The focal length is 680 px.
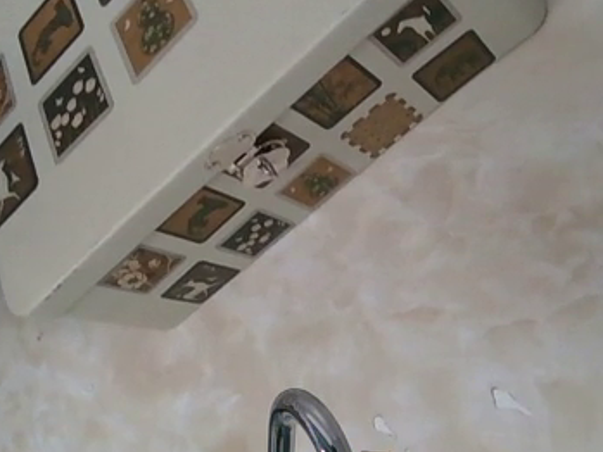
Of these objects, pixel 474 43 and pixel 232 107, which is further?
pixel 474 43

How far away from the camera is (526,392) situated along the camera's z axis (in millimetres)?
240

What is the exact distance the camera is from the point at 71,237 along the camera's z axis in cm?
27.4

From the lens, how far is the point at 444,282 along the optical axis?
26.8cm

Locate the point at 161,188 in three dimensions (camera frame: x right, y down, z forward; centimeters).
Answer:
(-5.1, -1.3, 25.1)

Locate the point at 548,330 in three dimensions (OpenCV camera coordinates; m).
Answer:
(0.089, 0.038, 0.240)

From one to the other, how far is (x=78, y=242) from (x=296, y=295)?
96mm

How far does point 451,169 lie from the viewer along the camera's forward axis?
0.28 meters

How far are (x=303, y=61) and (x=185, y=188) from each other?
0.219 feet

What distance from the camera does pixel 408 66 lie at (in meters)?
0.26

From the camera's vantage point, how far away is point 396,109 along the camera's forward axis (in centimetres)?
27.5

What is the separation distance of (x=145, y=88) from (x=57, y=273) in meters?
0.08

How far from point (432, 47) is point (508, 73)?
41 millimetres

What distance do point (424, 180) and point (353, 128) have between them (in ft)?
0.12

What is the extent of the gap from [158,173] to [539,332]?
0.15 m

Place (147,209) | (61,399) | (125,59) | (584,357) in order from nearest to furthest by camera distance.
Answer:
1. (584,357)
2. (147,209)
3. (125,59)
4. (61,399)

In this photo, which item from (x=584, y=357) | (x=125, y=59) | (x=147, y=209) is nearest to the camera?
(x=584, y=357)

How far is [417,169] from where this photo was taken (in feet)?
0.94

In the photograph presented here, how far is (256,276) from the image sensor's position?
32.3cm

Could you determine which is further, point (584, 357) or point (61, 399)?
point (61, 399)

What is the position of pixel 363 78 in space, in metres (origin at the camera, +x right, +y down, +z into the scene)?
(0.023, -0.054, 0.249)

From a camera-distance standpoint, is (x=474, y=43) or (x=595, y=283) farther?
(x=474, y=43)

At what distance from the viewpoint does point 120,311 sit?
1.020 ft
